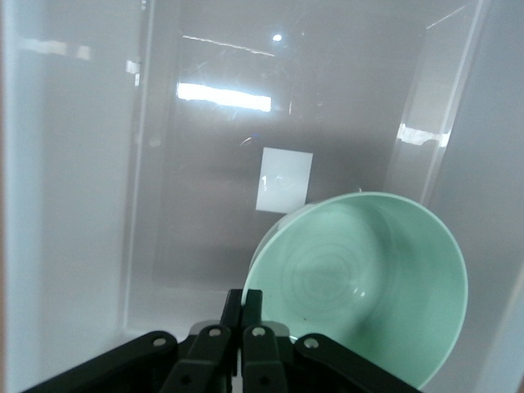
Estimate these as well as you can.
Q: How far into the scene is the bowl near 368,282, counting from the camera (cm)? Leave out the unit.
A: 22.3
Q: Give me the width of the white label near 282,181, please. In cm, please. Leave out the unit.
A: 3.5
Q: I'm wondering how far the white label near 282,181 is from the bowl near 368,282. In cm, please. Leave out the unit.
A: 9.4
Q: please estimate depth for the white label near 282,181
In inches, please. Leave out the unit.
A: 9.0
